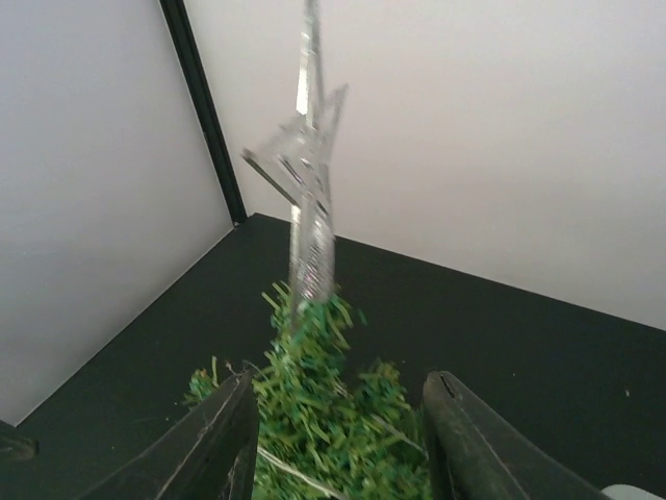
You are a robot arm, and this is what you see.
The spot at pixel x=571, y=78 sits 49.6 cm from the camera.
The depth of the spot at pixel x=85, y=77 is 63.9 cm.
Of the spot at pixel x=106, y=319 and the spot at pixel x=362, y=459, the one in front from the camera's view is the spot at pixel x=362, y=459.
The nearer to the camera, of the spot at pixel x=566, y=361 and the spot at pixel x=656, y=135, is the spot at pixel x=656, y=135.
The spot at pixel x=139, y=259 sits 82.6 cm from the camera.
The spot at pixel x=571, y=78 and the spot at pixel x=85, y=77 are 70.2 cm apart.
Between the spot at pixel x=362, y=459 and the spot at pixel x=139, y=259, the distance is 77.6 cm.
